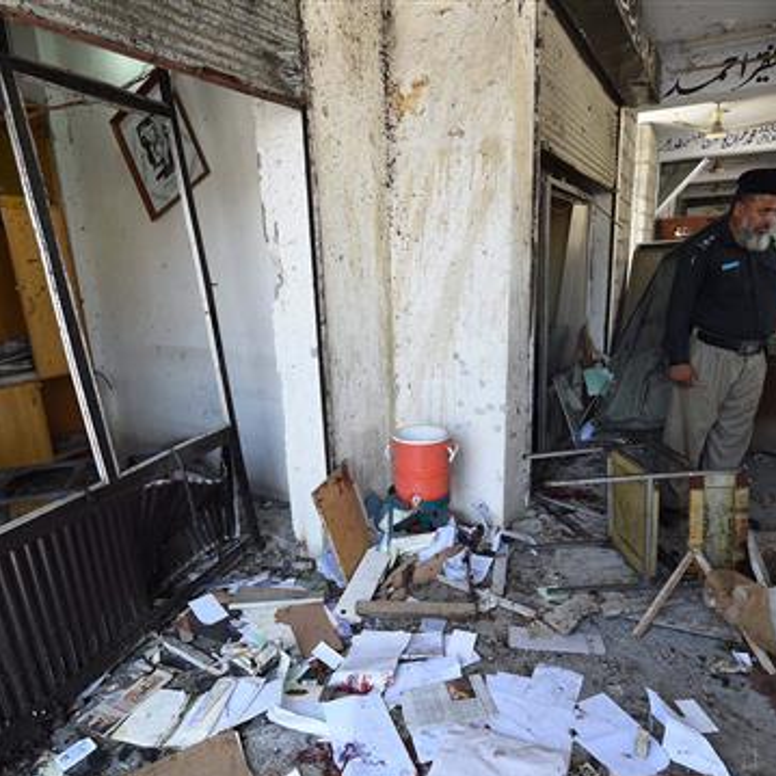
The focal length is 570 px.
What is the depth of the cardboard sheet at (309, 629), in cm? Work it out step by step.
Opposite edges: (276, 612), (343, 650)
Physical span ≈ 30.0 cm
Span in pixels = sqrt((343 - 276)^2 + (650 - 612)^2) = 77 px
Depth = focal length * physical span / span in pixels = 570 * 30.0 / 77 = 222.1 cm
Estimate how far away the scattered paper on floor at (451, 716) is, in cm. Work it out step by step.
Opposite edges: (407, 731), (493, 701)
Physical span ≈ 29.3 cm
Span in pixels = sqrt((493 - 407)^2 + (731 - 701)^2) = 91 px
Depth = focal length * physical span / span in pixels = 570 * 29.3 / 91 = 183.5 cm
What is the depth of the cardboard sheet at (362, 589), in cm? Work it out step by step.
Opposite edges: (383, 548), (344, 618)
Physical span ≈ 34.5 cm
Span in pixels = sqrt((383 - 344)^2 + (618 - 548)^2) = 80 px
Depth = focal length * physical span / span in pixels = 570 * 34.5 / 80 = 245.8 cm
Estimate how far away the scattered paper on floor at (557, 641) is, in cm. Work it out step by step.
Opposite edges: (506, 637), (605, 645)
Physical span ≈ 37.2 cm
Span in pixels = sqrt((605 - 506)^2 + (645 - 637)^2) = 99 px
Depth = focal length * physical span / span in pixels = 570 * 37.2 / 99 = 214.2 cm
